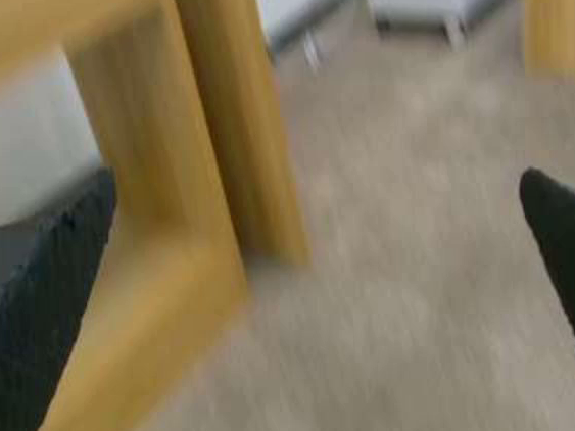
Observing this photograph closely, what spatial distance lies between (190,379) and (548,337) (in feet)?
1.599

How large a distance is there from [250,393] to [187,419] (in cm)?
9.1

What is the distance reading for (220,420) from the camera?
675 millimetres

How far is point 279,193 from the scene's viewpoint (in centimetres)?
78.4

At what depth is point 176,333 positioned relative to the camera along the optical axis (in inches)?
28.53

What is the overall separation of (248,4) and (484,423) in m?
0.490

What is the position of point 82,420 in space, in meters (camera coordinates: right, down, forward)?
(-0.264, 0.197, 0.640)

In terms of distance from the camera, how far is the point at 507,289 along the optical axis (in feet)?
2.287

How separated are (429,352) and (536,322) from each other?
0.140 meters

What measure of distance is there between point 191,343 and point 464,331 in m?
0.389

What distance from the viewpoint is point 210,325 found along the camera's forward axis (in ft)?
2.525

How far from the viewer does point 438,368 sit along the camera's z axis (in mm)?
642

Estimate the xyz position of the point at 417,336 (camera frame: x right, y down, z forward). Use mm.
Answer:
(177, 123, 684)

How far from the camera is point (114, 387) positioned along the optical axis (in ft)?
2.186

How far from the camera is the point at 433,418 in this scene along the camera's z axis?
23.46 inches

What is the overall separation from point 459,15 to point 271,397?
92.8 cm

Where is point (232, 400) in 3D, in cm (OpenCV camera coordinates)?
(-7.6, 19.1, 69.1)

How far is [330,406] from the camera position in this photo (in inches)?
25.37
